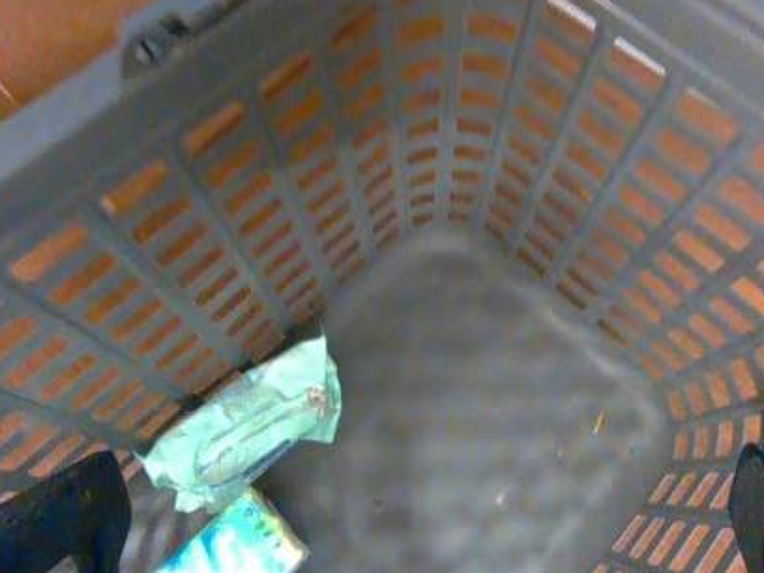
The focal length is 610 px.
Placing a thin print of this photo face up on a lightbox and looking down, which side would the grey crate at <555, 90> appear on: left or right?
Answer:
Right
Does the grey crate at <555, 90> appear somewhere other than left of the photo's centre?
Answer:
Yes
